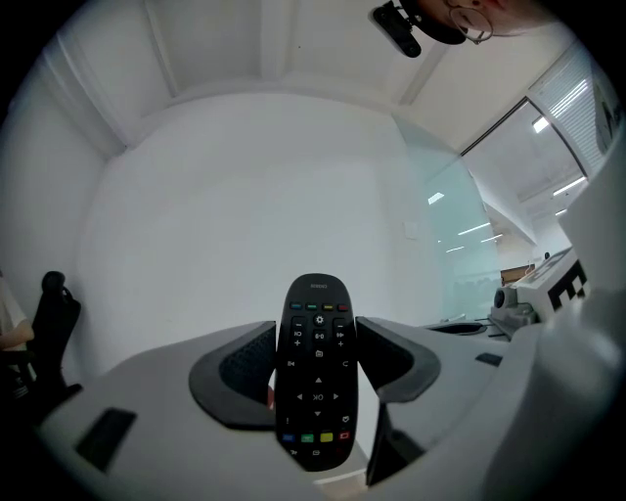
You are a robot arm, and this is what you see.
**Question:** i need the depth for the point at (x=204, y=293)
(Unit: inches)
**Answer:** 17.4 inches.

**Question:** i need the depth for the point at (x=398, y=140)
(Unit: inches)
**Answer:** 30.1 inches.

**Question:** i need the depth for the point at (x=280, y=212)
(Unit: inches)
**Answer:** 21.8 inches.

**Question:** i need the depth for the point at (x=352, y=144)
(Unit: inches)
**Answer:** 28.0 inches.

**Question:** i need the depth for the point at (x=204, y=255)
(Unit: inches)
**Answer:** 18.5 inches.

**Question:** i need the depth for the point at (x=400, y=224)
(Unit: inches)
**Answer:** 24.6 inches.

